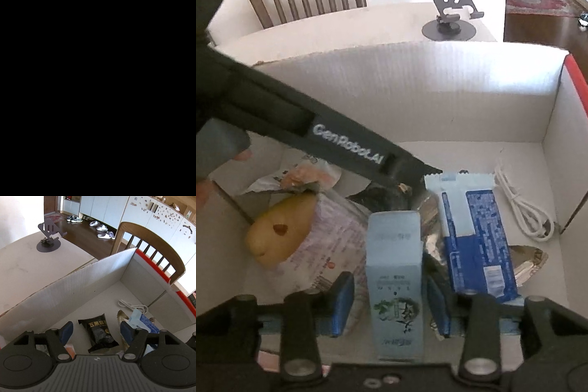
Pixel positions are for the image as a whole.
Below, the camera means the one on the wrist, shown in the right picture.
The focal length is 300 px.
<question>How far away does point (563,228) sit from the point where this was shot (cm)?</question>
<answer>approx. 21.5 centimeters</answer>
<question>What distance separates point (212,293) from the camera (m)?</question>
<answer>approx. 0.198 meters</answer>
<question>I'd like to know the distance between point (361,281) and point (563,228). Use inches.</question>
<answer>approx. 6.3 inches</answer>
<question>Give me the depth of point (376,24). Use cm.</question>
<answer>approx. 45.5 centimeters</answer>
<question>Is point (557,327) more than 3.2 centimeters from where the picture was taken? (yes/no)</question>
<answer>yes</answer>
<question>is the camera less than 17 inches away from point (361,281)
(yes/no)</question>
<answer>yes</answer>
